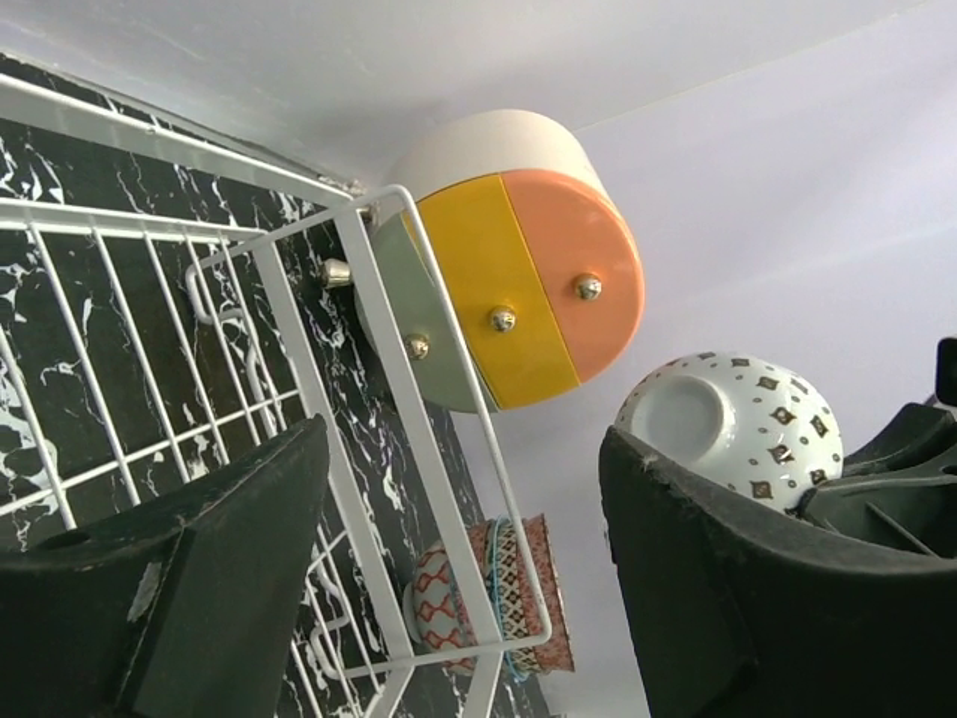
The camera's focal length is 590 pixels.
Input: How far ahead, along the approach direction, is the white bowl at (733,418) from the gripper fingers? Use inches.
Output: About 2.9 inches.
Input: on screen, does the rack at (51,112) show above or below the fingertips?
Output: The rack at (51,112) appears above the fingertips in the photo.
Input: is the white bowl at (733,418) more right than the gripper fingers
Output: yes
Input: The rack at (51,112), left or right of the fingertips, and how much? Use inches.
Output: 3.9 inches left, approximately.
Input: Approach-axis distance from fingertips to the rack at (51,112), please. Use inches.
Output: About 2.1 inches, forward only.
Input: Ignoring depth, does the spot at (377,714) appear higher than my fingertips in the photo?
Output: No.
